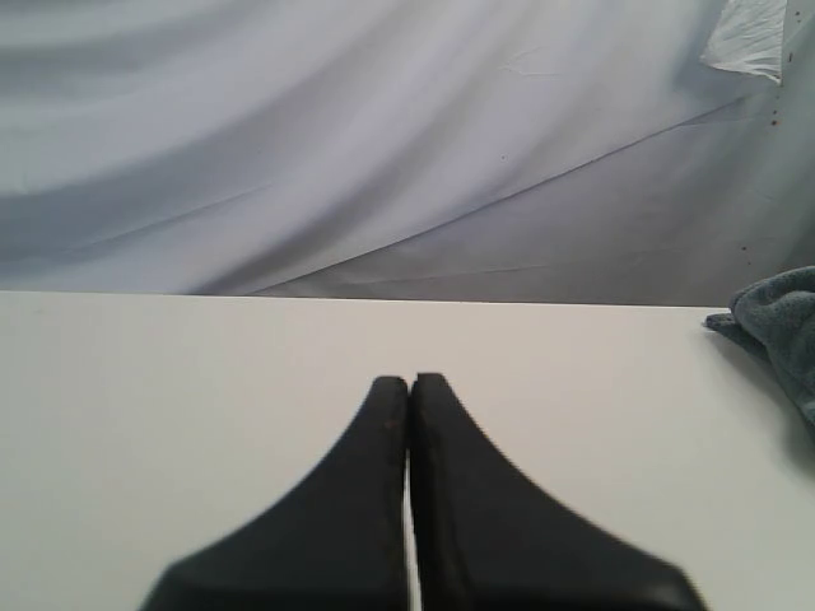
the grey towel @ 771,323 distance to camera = 34.6 cm.
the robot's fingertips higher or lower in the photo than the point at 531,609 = Higher.
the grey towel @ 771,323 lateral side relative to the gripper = Right.
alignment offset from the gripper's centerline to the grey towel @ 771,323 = 19.8 cm to the right, 7.3 cm down.
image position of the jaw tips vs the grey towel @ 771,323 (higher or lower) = Lower.
